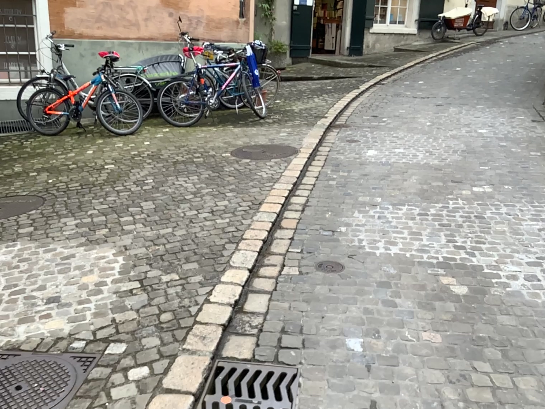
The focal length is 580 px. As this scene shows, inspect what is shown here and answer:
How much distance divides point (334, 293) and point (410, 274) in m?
0.51

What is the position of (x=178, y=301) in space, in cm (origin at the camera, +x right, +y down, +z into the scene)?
(-48, 50, 295)

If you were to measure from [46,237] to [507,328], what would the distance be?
293cm

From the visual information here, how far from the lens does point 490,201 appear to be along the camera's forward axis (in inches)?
178

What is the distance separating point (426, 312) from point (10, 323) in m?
2.07

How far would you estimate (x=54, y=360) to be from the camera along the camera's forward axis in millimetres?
2513

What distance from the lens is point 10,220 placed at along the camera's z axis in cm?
427

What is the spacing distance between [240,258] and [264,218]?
2.37 ft

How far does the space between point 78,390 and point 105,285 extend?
0.93m

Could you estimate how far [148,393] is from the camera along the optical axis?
2269 mm

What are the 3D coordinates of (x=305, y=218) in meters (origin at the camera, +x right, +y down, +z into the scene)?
(0.23, 0.10, 4.19)

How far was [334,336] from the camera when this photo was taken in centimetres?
272

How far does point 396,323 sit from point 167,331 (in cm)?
111

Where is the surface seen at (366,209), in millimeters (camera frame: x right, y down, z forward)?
(705, 42, 4335)

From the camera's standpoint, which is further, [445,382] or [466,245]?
[466,245]

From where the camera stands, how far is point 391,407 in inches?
88.9

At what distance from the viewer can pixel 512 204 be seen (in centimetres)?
446

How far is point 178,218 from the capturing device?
416cm

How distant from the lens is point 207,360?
2509 mm
